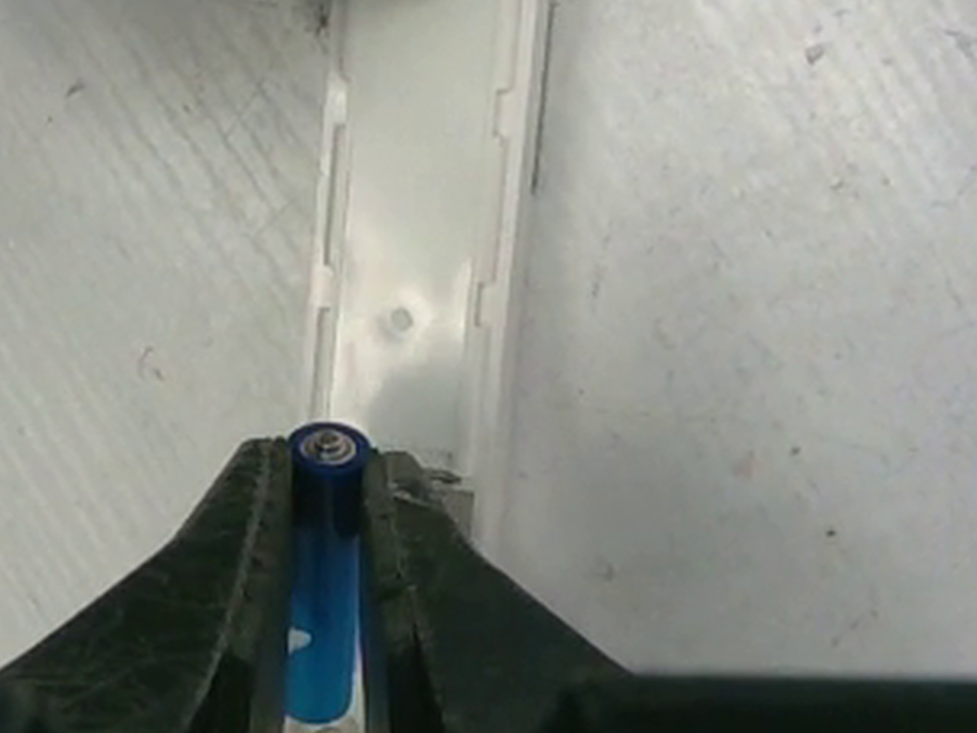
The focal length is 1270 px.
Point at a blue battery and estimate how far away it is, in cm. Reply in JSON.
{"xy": [331, 456], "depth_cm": 14.4}
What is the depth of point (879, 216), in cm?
18.2
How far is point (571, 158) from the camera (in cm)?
19.2
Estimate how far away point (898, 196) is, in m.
0.181
